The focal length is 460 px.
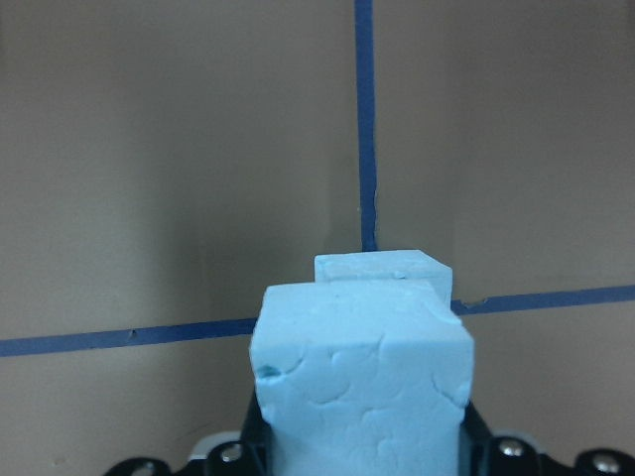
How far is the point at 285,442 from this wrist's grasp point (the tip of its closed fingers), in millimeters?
40

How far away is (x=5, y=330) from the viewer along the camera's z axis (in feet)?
0.841

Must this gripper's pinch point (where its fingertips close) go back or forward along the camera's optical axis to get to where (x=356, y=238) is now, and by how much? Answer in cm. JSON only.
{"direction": "forward", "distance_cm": 10.4}

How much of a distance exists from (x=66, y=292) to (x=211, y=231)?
3.43 inches

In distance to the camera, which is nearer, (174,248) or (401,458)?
(401,458)

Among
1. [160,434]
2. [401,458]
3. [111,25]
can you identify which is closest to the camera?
[401,458]

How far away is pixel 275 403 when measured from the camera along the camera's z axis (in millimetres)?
125

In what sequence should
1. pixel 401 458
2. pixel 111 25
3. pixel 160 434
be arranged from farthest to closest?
pixel 160 434 > pixel 111 25 > pixel 401 458

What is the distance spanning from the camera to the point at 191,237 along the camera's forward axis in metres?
0.257

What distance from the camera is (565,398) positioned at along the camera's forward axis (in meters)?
0.290

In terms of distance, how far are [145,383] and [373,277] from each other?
0.148 metres

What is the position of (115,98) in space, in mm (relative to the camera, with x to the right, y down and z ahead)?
(-108, -75, 244)

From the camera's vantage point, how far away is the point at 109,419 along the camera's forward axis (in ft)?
0.881

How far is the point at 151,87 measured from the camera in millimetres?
244

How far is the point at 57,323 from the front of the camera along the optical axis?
0.258 m

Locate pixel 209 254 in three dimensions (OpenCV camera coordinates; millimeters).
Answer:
(-62, 8, 259)

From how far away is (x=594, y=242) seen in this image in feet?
0.908

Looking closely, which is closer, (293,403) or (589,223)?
(293,403)

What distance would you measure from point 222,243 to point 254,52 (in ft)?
0.345

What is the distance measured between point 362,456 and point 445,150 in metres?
0.183

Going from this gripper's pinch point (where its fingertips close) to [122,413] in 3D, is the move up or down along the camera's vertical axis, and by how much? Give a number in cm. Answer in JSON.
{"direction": "down", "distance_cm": 4.4}

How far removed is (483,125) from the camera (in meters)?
0.261

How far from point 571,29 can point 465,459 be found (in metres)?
0.252

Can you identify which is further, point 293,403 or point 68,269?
point 68,269

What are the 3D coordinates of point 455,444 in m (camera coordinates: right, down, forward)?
(0.038, 0.057, 0.128)

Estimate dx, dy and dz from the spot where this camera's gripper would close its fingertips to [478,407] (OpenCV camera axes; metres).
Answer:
(0.086, 0.047, 0.126)

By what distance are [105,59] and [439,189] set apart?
194 millimetres
